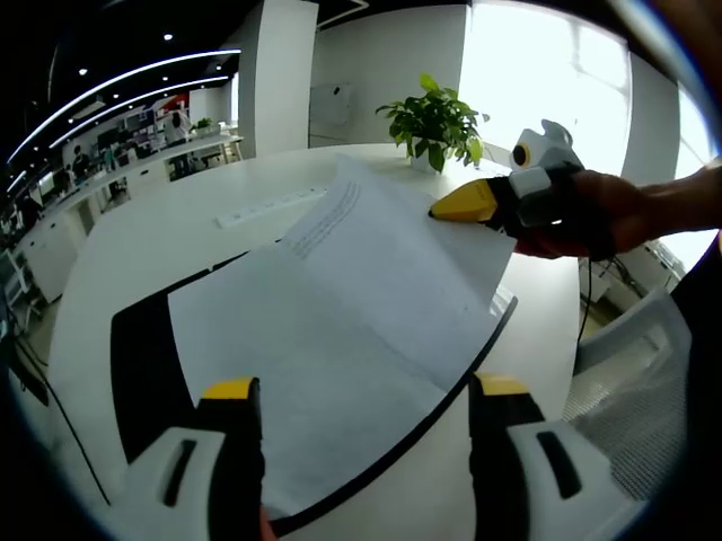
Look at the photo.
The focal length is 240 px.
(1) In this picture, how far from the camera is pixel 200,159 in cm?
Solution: 291.4 centimetres
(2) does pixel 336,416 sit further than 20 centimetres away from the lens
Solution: No
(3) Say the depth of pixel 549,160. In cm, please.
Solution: 15.0 centimetres
